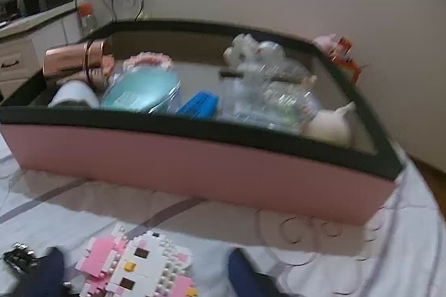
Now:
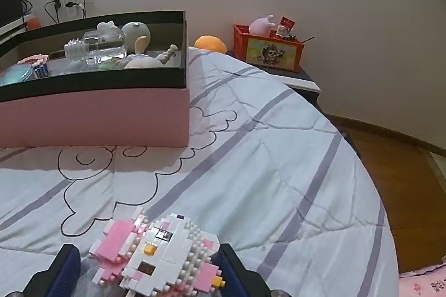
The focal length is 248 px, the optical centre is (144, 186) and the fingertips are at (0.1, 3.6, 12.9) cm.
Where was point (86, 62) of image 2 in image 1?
[262, 96]
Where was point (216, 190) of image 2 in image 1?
[392, 276]
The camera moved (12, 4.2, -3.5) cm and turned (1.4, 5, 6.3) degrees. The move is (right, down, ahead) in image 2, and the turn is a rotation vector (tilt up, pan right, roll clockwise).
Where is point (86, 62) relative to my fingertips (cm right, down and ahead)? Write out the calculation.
In image 1: (262, 96)
Lens distortion: too large to triangulate
Depth by eye ≈ 20.2 cm
Right of the camera ≈ -5.2 cm
Down from the camera ≈ -11.4 cm
Offset = (right, down, depth) − fingertips = (-5.2, -11.4, 20.2) − (0.1, 3.6, 12.9) = (-5.3, -15.0, 7.3) cm
Would closing now pinch that exact spot? no
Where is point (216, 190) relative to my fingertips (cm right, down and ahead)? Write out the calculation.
In image 1: (392, 276)
Lens distortion: too large to triangulate
Depth by eye ≈ 13.8 cm
Right of the camera = (x − centre x) × depth / focal length = (216 − 144) × 13.8 / 248 = 4.0 cm
Down from the camera = (y − centre y) × depth / focal length = (190 − 186) × 13.8 / 248 = 0.2 cm
Offset = (right, down, depth) − fingertips = (4.0, 0.2, 13.8) − (0.1, 3.6, 12.9) = (3.9, -3.4, 0.9) cm
Would closing now pinch that exact spot? no
